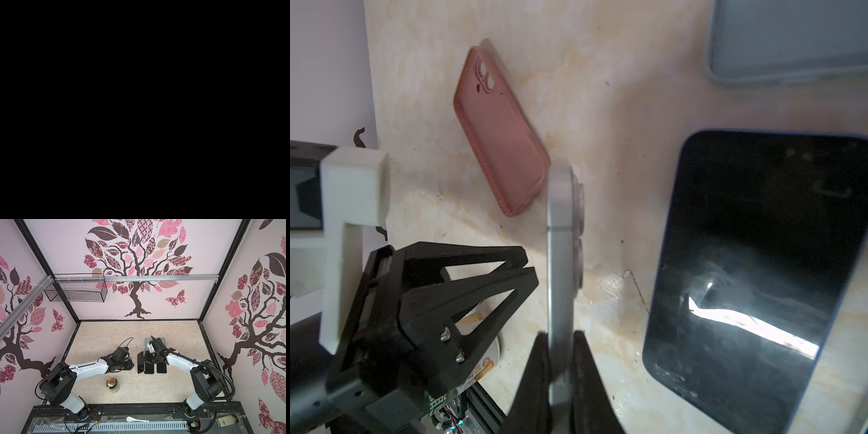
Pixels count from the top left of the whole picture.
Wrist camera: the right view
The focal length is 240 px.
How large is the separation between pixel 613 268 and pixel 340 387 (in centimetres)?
15.5

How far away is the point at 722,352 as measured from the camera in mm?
140

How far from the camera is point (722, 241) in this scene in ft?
0.428

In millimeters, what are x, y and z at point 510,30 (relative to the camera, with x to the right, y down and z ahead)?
(-62, -155, 207)

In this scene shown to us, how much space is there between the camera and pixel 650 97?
14.7 centimetres

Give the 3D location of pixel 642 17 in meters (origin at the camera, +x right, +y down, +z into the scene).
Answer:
(0.036, -0.109, 0.142)

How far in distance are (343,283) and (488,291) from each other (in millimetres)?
72

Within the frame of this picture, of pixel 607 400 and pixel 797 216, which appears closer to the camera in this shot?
pixel 607 400

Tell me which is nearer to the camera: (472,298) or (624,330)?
(472,298)

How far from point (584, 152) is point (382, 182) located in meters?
0.124

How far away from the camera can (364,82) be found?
50.1 centimetres

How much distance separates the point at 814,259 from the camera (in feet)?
0.364

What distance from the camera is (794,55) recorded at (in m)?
0.108

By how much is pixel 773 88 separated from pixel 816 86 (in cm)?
1.4

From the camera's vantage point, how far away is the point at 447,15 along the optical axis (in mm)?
262

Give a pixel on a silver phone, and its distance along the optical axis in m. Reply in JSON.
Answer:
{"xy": [561, 245], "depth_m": 0.068}

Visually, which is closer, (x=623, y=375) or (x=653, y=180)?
(x=653, y=180)

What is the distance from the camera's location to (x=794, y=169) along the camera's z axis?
11.0 centimetres
